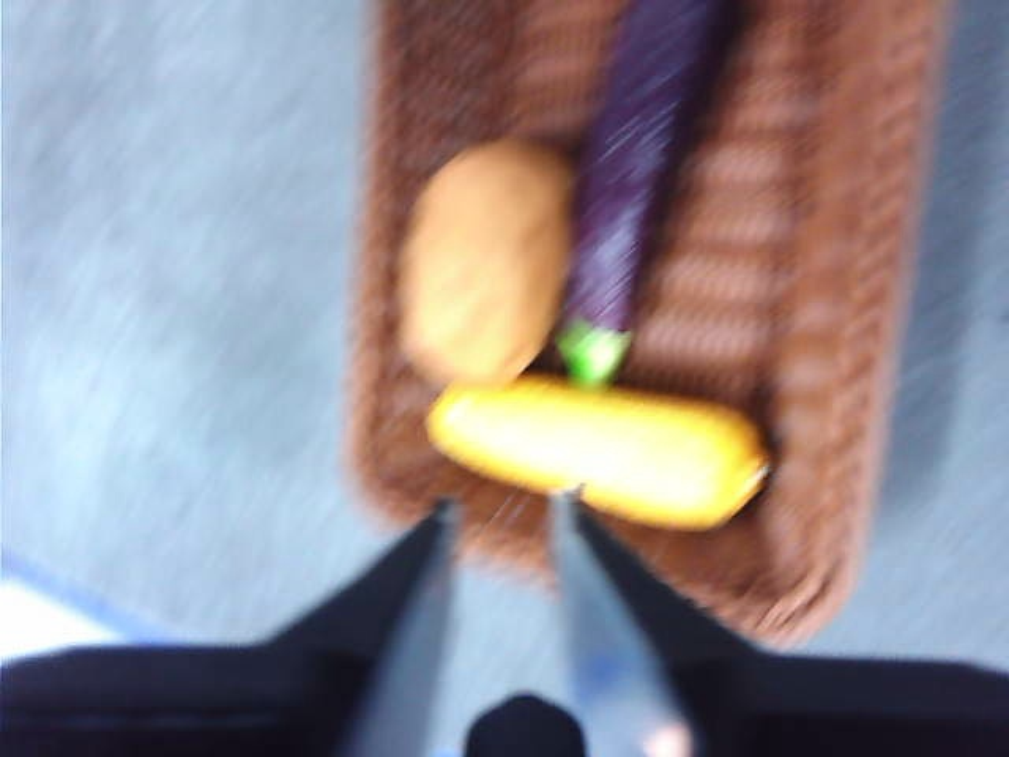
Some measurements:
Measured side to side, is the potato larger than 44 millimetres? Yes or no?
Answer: Yes
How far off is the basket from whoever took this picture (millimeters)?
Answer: 207
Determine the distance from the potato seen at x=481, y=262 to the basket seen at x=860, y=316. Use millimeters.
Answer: 124
